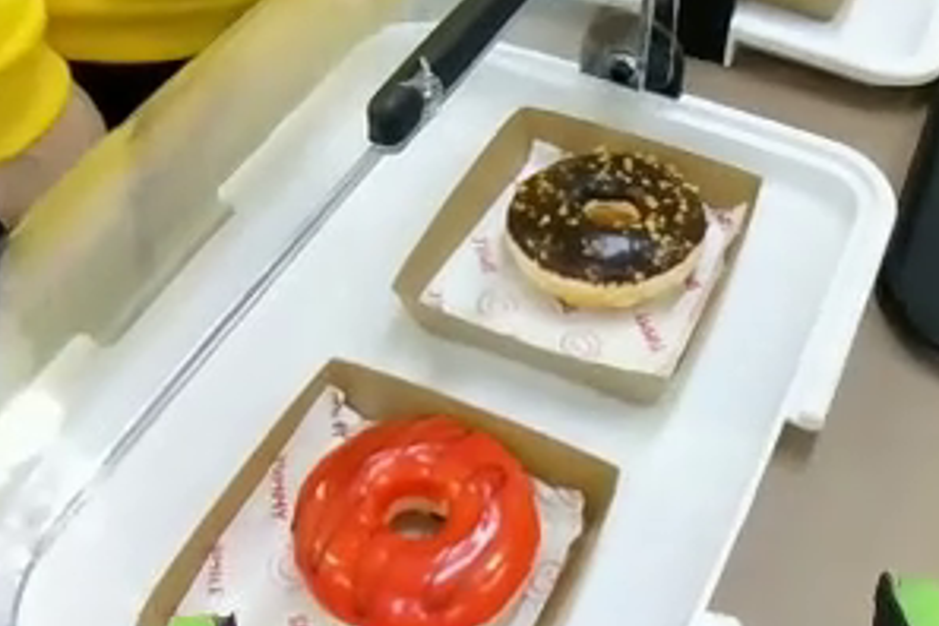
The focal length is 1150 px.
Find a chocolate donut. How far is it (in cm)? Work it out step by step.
Location: (608, 229)
Edges: (507, 229), (706, 229)
Span in pixels = 706 − 507 = 199 px
Actual span ≈ 9.2 cm
Distance from the camera = focal length × actual span ÷ span in pixels = 1150 × 9.2 ÷ 199 = 53.2 cm
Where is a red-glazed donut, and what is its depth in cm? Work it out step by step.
Location: (418, 523)
Edges: (295, 531), (539, 531)
Span in pixels = 539 − 295 = 244 px
Actual span ≈ 8.9 cm
Distance from the camera = focal length × actual span ÷ span in pixels = 1150 × 8.9 ÷ 244 = 41.9 cm
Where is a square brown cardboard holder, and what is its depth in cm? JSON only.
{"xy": [728, 184], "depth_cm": 55.7}
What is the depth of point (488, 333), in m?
0.495
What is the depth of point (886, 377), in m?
0.502
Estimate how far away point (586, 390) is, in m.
0.496
